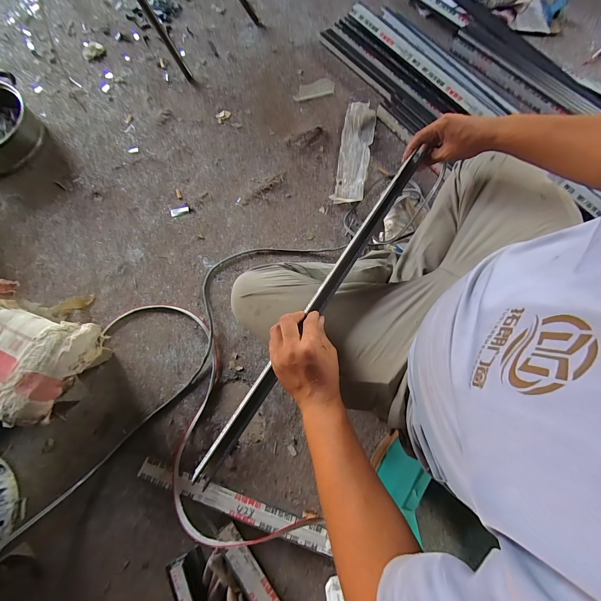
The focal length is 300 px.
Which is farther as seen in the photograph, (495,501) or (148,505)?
(148,505)

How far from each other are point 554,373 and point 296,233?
0.76 metres

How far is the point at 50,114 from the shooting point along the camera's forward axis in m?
1.01

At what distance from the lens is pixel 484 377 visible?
8.41 inches

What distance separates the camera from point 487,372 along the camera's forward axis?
213 mm

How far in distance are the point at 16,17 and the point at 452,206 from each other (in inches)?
68.39

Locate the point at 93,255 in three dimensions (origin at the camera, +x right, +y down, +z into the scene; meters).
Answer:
(-0.599, -0.129, 0.856)

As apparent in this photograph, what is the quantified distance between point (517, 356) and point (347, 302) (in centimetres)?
33.3

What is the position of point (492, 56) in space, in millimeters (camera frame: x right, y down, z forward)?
(642, -816, 991)

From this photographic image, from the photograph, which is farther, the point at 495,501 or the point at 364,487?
the point at 364,487

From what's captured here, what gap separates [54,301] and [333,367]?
0.84 meters

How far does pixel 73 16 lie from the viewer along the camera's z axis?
1.14 m

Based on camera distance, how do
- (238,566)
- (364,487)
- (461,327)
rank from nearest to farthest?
(461,327)
(364,487)
(238,566)

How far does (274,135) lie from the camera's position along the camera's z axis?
0.96 meters

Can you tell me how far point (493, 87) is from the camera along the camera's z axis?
981mm

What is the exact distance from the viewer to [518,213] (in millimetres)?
512

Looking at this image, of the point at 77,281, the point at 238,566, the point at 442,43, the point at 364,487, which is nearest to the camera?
the point at 364,487

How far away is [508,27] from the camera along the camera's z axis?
41.14 inches

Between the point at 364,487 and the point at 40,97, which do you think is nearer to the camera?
the point at 364,487

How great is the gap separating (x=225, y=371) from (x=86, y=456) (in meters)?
0.37

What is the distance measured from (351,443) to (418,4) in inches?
58.57

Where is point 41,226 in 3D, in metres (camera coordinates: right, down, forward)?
(-0.774, -0.222, 0.886)

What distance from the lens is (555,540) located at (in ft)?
0.42
